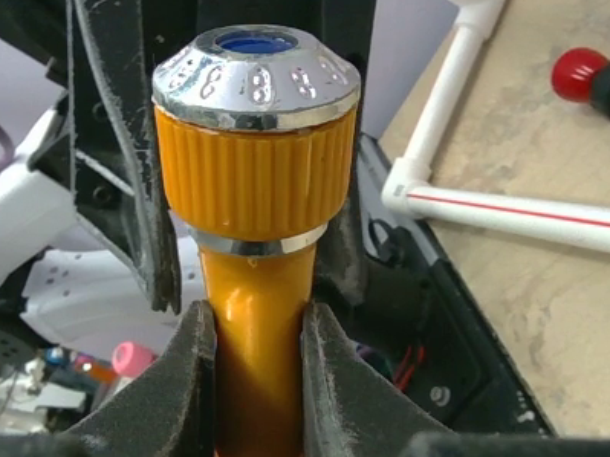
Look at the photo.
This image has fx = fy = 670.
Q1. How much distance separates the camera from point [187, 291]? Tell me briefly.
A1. The camera is separated from point [187, 291] by 0.450 meters.

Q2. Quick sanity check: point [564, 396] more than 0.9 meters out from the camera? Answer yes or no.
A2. no

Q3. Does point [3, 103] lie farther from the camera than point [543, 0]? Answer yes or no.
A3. yes

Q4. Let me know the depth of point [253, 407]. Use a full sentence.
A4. In this image, the depth of point [253, 407] is roughly 0.131 meters.

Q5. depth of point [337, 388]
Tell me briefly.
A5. In camera coordinates, point [337, 388] has a depth of 0.094 meters.

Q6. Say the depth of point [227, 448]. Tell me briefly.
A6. The image puts point [227, 448] at a depth of 0.133 meters.

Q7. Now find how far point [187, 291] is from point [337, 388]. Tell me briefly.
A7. As the crow flies, point [337, 388] to point [187, 291] is 0.366 meters.

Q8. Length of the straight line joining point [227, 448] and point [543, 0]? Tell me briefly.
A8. Going straight from point [227, 448] to point [543, 0] covers 0.522 meters.

